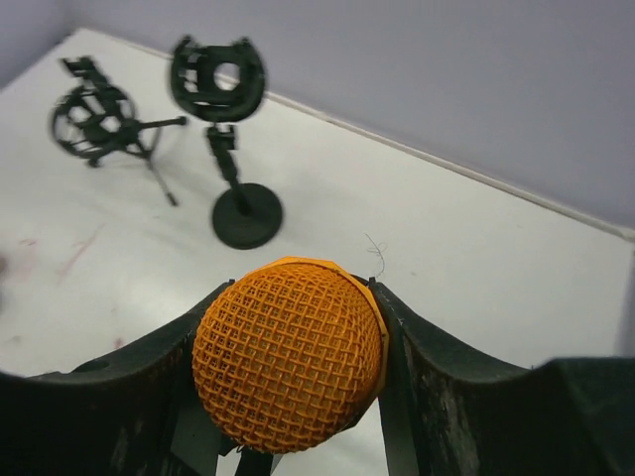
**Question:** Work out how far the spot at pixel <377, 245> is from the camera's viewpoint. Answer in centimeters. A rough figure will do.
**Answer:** 56

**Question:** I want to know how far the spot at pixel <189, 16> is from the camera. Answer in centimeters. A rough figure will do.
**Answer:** 67

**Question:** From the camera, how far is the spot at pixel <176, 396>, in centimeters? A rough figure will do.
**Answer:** 8

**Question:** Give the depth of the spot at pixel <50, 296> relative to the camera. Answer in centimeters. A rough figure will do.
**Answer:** 55

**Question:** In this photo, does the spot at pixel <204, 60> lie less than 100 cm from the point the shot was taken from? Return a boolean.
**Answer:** true

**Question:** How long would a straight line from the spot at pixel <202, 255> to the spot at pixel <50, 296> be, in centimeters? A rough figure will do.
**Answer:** 22

